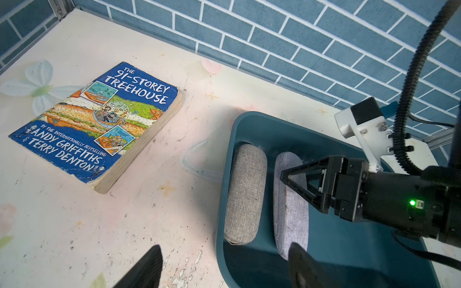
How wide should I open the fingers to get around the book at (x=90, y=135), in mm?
135 millimetres
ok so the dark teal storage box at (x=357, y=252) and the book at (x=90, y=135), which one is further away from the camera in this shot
The dark teal storage box
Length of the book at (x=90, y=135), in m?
0.196 metres
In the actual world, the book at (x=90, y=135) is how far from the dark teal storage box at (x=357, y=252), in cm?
48.8 centimetres
